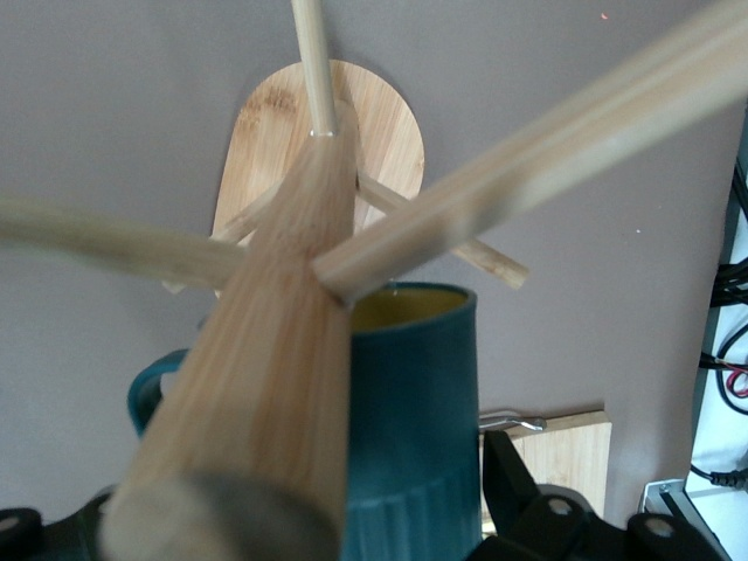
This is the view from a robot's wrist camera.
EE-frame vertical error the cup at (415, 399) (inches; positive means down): -1.5
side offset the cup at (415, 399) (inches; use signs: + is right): 0.8
